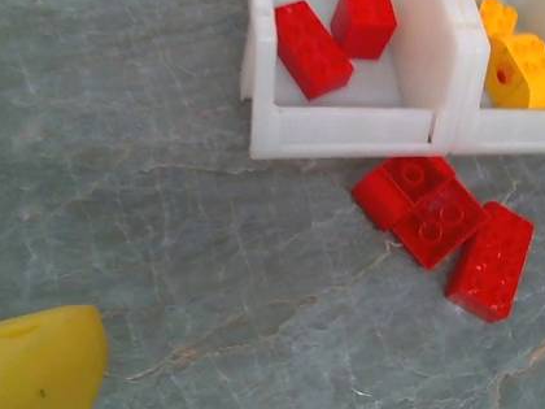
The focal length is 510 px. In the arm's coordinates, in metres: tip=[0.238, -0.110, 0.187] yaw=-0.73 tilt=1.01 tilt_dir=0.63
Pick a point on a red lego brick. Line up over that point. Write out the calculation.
Red lego brick: pixel (321, 68)
Where the gripper would land: (240, 395)
Offset right in the image ~ 0.029 m
Offset up in the image ~ 0.185 m
Image right, in the arm's axes = (cos(yaw), sin(yaw)) = (cos(-0.73), sin(-0.73)) = (0.745, -0.667)
Image up, in the arm's axes = (-sin(yaw), cos(yaw)) = (0.667, 0.745)
Move = offset right * image right + offset up * image up = 0.029 * (0.745, -0.667) + 0.185 * (0.667, 0.745) = (0.145, 0.118) m
Target = tip + move = (0.238, -0.110) + (0.145, 0.118) = (0.383, 0.008) m
Length of the move = sqrt(0.145**2 + 0.118**2) = 0.187 m
Lined up to begin with (within 0.02 m)? 0.187 >= 0.02, so no
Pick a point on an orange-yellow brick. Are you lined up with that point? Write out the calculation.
Orange-yellow brick: pixel (523, 74)
Where the gripper would land: (240, 395)
Offset right in the image ~ 0.164 m
Offset up in the image ~ 0.193 m
Image right, in the arm's axes = (cos(yaw), sin(yaw)) = (cos(-0.73), sin(-0.73)) = (0.745, -0.667)
Image up, in the arm's axes = (-sin(yaw), cos(yaw)) = (0.667, 0.745)
Move = offset right * image right + offset up * image up = 0.164 * (0.745, -0.667) + 0.193 * (0.667, 0.745) = (0.251, 0.034) m
Target = tip + move = (0.238, -0.110) + (0.251, 0.034) = (0.489, -0.076) m
Length of the move = sqrt(0.251**2 + 0.034**2) = 0.253 m
Lined up (within 0.02 m)? 0.253 >= 0.02, so no
